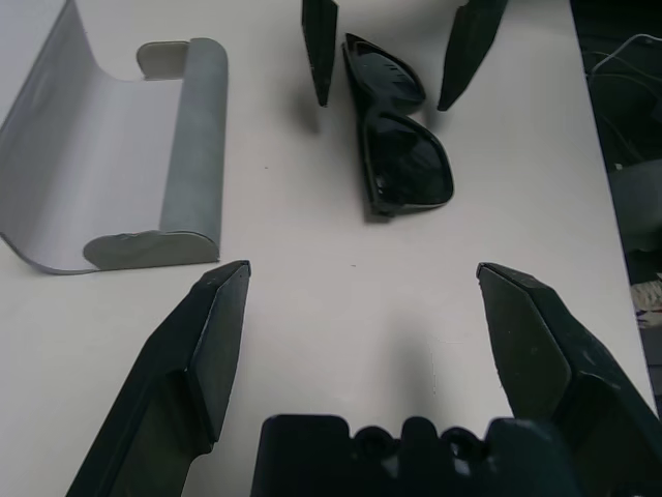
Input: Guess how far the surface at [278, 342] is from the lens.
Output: That's 6.7 in.
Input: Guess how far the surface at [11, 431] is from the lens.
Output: That's 5.9 in.
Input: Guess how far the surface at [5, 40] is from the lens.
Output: That's 7.8 in.
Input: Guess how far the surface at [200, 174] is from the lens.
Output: That's 7.8 in.
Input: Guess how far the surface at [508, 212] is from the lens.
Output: That's 8.2 in.
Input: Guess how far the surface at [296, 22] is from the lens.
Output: That's 12.3 in.
